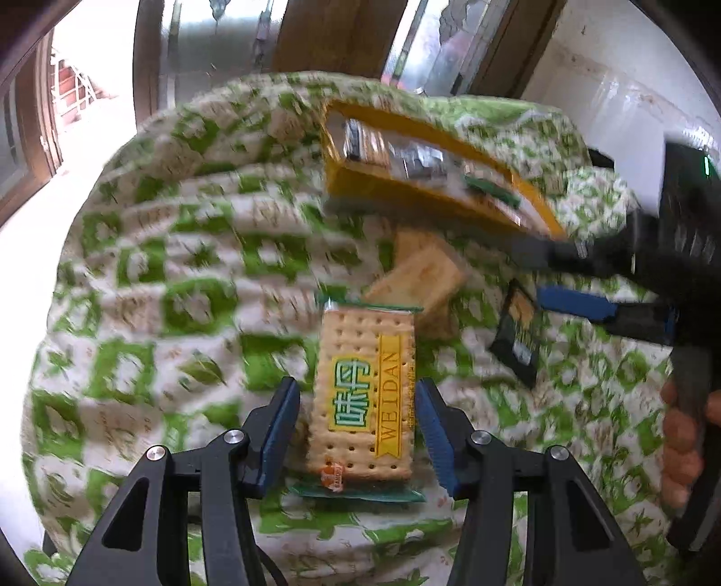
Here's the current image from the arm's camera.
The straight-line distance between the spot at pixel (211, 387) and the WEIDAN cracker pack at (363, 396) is 2.8 in.
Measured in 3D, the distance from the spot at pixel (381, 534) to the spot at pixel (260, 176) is 9.8 in.
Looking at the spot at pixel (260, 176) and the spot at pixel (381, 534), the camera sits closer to the spot at pixel (381, 534).
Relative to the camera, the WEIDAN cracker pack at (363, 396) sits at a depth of 4.4 in.
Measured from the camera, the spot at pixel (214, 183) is 7.2 in away.
